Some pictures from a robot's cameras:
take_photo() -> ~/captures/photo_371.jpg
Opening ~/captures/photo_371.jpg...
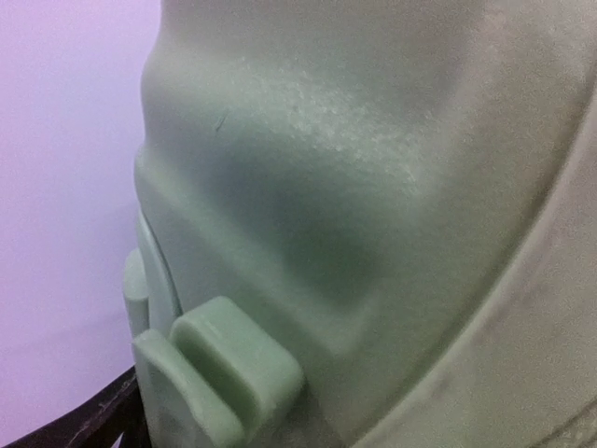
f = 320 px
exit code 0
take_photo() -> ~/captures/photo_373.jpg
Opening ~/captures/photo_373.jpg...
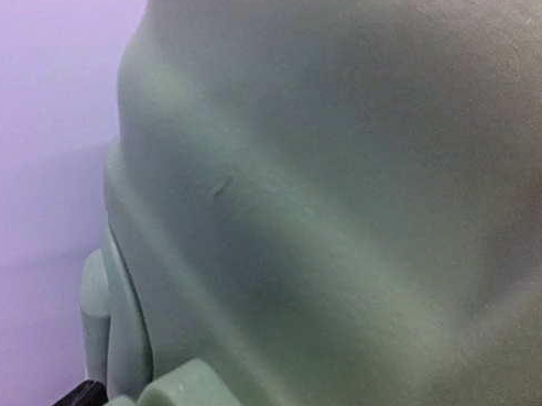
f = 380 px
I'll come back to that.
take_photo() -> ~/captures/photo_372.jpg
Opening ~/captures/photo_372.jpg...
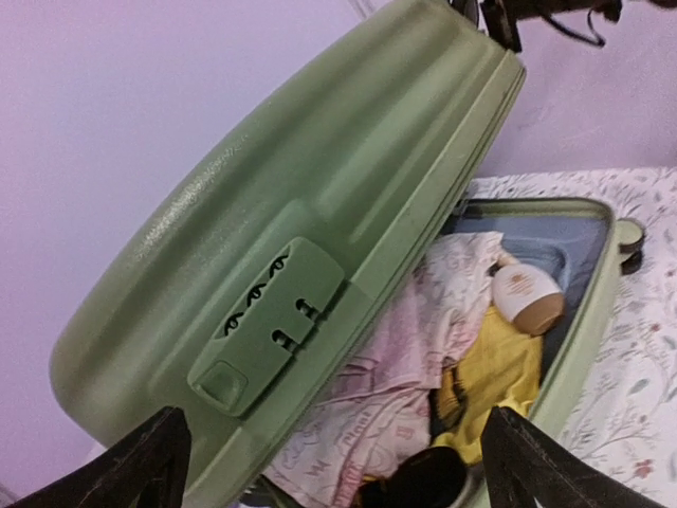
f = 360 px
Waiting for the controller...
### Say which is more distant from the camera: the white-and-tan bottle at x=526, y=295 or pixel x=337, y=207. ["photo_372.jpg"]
the white-and-tan bottle at x=526, y=295

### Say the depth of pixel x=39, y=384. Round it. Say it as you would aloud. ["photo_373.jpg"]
twenty-nine centimetres

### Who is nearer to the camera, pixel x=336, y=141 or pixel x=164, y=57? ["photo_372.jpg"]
pixel x=336, y=141

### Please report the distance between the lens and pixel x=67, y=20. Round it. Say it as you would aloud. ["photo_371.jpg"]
eighteen centimetres

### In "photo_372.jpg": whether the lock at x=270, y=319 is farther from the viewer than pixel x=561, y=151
no

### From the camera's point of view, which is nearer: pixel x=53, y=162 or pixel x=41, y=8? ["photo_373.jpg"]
pixel x=41, y=8

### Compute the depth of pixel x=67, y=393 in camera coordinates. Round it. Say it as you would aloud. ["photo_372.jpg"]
thirteen centimetres

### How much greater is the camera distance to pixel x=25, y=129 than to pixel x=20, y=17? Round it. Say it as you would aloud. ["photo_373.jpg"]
three centimetres

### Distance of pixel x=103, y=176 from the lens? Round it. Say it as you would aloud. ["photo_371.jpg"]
twenty-four centimetres

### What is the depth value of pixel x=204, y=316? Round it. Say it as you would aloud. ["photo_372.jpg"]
fifteen centimetres

